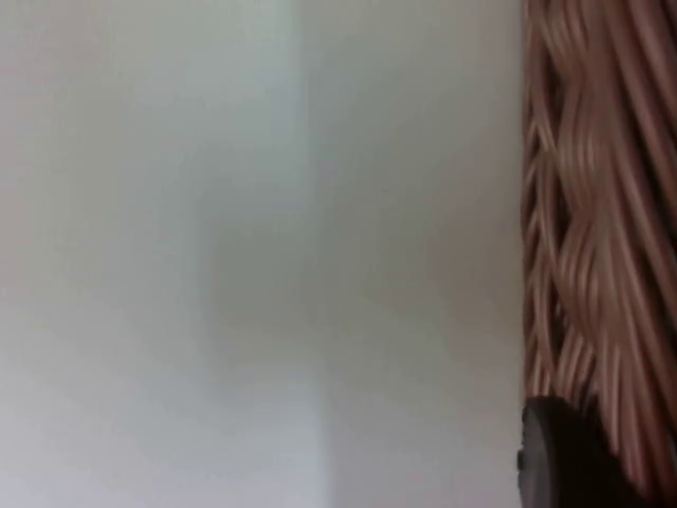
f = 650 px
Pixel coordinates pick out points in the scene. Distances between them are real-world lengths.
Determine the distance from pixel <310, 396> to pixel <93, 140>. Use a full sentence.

A straight line from pixel <310, 396> to pixel <93, 140> would be 71 mm long.

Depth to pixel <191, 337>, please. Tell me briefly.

From the lens, pixel <191, 337> is about 139 mm away.

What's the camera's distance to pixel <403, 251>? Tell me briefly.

The camera is separated from pixel <403, 251> by 149 mm.

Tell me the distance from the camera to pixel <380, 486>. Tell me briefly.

Pixel <380, 486> sits 154 mm from the camera.

